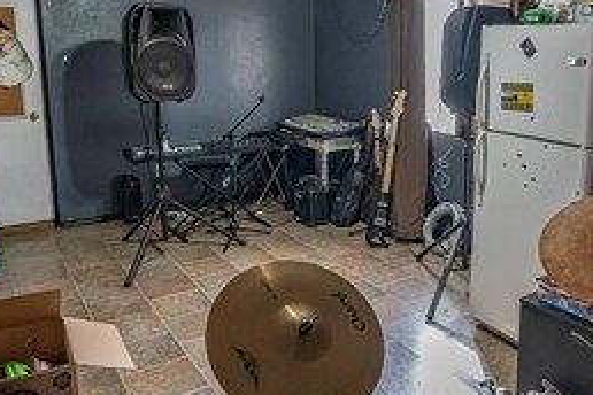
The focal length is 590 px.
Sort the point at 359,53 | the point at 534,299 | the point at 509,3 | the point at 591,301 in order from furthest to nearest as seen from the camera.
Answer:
the point at 359,53
the point at 509,3
the point at 534,299
the point at 591,301

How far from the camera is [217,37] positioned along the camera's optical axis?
5.44 meters

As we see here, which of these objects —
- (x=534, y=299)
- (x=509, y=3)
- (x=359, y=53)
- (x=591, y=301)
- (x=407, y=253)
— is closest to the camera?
(x=591, y=301)

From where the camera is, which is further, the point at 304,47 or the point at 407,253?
the point at 304,47

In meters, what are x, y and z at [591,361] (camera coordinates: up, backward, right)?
(-0.62, -2.13, 1.13)

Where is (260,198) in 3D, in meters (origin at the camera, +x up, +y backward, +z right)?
(0.01, -5.68, -0.27)

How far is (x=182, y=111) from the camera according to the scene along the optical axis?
5441 mm

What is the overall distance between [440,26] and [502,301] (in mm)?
2356

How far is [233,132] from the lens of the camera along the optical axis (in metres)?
5.37

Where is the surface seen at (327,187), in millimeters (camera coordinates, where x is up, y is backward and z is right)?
(102, -5007, 302)

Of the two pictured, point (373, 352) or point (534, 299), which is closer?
point (373, 352)

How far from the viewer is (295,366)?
1.28 meters

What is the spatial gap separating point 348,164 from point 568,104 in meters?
2.93

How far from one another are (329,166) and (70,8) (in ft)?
8.00

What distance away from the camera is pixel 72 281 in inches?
165

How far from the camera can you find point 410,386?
2709mm

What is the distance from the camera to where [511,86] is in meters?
2.77

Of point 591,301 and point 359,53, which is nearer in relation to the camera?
point 591,301

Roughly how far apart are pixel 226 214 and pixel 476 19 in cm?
275

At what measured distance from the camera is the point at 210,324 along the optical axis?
1295 mm

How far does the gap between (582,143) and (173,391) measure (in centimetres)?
213

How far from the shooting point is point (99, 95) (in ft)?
17.1

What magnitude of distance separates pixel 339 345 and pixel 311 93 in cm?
488
